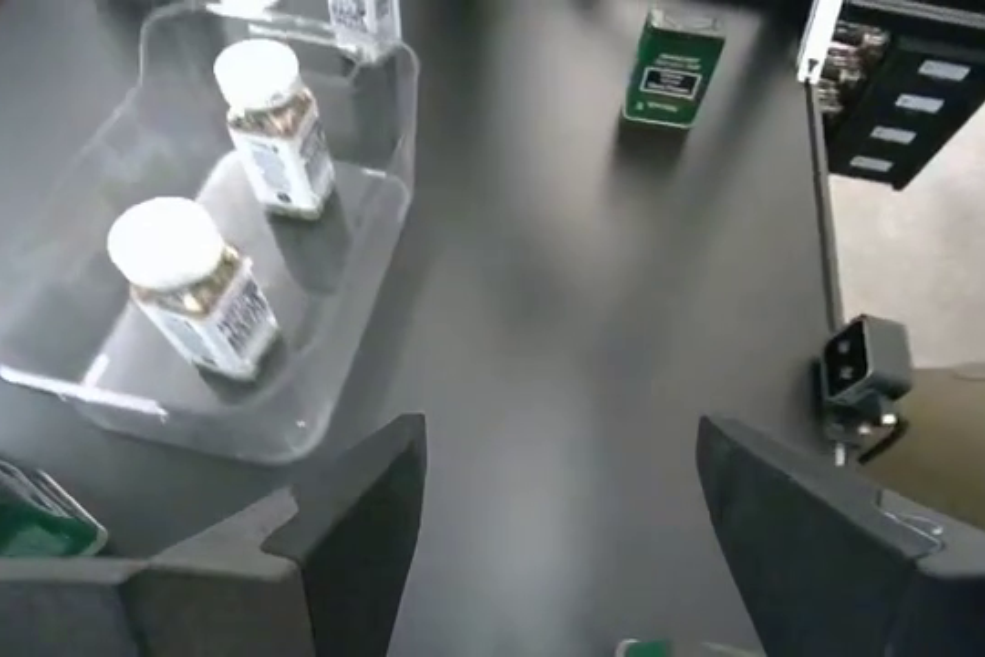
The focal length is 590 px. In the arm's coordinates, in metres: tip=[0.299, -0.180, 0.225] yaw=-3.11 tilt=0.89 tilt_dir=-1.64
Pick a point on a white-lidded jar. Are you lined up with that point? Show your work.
White-lidded jar: at (196, 291)
Going straight down, the gripper lands at: (476, 596)
Error right in the picture ≈ -0.142 m
Error up in the picture ≈ 0.119 m
Picture right, in the arm's axes = (cos(yaw), sin(yaw)) = (cos(-3.11), sin(-3.11)) = (-1.000, -0.032)
Picture up, in the arm's axes = (-sin(yaw), cos(yaw)) = (0.032, -1.000)
Move = error right · picture right + error up · picture up = -0.142 · (-1.000, -0.032) + 0.119 · (0.032, -1.000) = (0.146, -0.114) m
Goal = tip + move = (0.299, -0.180) + (0.146, -0.114) = (0.445, -0.294) m
Length of the move = √(0.146² + (-0.114)²) = 0.185 m
Lined up (within 0.02 m)? 0.185 ≥ 0.02, so no
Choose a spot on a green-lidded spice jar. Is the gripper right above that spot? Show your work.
Green-lidded spice jar: at (0, 511)
Going straight down, the gripper lands at: (476, 596)
Error right in the picture ≈ -0.199 m
Error up in the picture ≈ 0.019 m
Picture right, in the arm's axes = (cos(yaw), sin(yaw)) = (cos(-3.11), sin(-3.11)) = (-1.000, -0.032)
Picture up, in the arm's axes = (-sin(yaw), cos(yaw)) = (0.032, -1.000)
Move = error right · picture right + error up · picture up = -0.199 · (-1.000, -0.032) + 0.019 · (0.032, -1.000) = (0.200, -0.013) m
Goal = tip + move = (0.299, -0.180) + (0.200, -0.013) = (0.499, -0.193) m
Length of the move = √(0.200² + (-0.013)²) = 0.200 m
Lined up (within 0.02 m)? 0.200 ≥ 0.02, so no
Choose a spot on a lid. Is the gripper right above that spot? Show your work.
Lid: at (166, 245)
Going straight down, the gripper lands at: (476, 596)
Error right in the picture ≈ -0.152 m
Error up in the picture ≈ 0.130 m
Picture right, in the arm's axes = (cos(yaw), sin(yaw)) = (cos(-3.11), sin(-3.11)) = (-1.000, -0.032)
Picture up, in the arm's axes = (-sin(yaw), cos(yaw)) = (0.032, -1.000)
Move = error right · picture right + error up · picture up = -0.152 · (-1.000, -0.032) + 0.130 · (0.032, -1.000) = (0.156, -0.125) m
Goal = tip + move = (0.299, -0.180) + (0.156, -0.125) = (0.455, -0.305) m
Length of the move = √(0.156² + (-0.125)²) = 0.200 m
Lined up (within 0.02 m)? 0.200 ≥ 0.02, so no
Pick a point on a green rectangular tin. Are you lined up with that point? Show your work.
Green rectangular tin: at (681, 42)
Going straight down, the gripper lands at: (476, 596)
Error right in the picture ≈ 0.130 m
Error up in the picture ≈ 0.360 m
Picture right, in the arm's axes = (cos(yaw), sin(yaw)) = (cos(-3.11), sin(-3.11)) = (-1.000, -0.032)
Picture up, in the arm's axes = (-sin(yaw), cos(yaw)) = (0.032, -1.000)
Move = error right · picture right + error up · picture up = 0.130 · (-1.000, -0.032) + 0.360 · (0.032, -1.000) = (-0.118, -0.364) m
Goal = tip + move = (0.299, -0.180) + (-0.118, -0.364) = (0.181, -0.544) m
Length of the move = √((-0.118)² + (-0.364)²) = 0.383 m
Lined up (within 0.02 m)? 0.383 ≥ 0.02, so no
